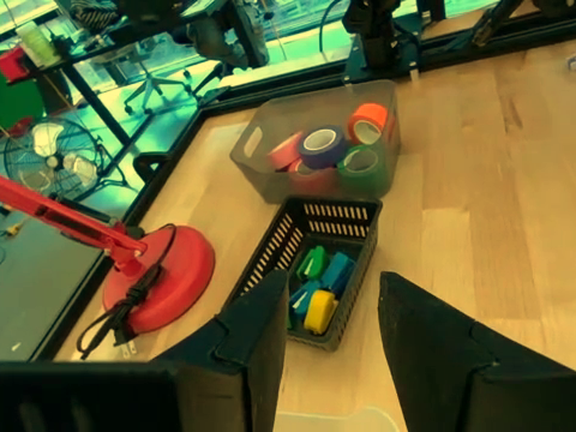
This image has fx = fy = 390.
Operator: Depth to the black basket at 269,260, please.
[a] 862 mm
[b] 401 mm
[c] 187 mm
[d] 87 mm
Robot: [b] 401 mm
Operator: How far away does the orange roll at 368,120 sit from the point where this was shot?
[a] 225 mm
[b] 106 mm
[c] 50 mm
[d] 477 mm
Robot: [d] 477 mm
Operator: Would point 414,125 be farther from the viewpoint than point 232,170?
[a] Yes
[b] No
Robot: [b] No
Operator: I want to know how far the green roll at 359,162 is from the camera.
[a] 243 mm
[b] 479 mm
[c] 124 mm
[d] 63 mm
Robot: [b] 479 mm
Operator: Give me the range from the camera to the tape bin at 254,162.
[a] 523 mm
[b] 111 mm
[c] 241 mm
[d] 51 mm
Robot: [a] 523 mm
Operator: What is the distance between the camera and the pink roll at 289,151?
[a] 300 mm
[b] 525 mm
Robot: [b] 525 mm
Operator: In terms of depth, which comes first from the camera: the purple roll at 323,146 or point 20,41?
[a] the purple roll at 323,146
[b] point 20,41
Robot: [a] the purple roll at 323,146
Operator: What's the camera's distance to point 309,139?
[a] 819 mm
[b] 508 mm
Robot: [b] 508 mm
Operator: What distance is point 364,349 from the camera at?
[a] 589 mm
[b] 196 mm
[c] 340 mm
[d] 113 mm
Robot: [c] 340 mm
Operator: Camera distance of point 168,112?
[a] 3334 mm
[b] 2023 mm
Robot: [a] 3334 mm
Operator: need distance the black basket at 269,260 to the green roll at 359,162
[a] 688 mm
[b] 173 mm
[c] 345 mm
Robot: [b] 173 mm
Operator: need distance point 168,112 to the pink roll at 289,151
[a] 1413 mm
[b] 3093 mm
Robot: [b] 3093 mm
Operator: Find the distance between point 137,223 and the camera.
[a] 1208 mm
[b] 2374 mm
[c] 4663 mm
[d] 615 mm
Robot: [d] 615 mm
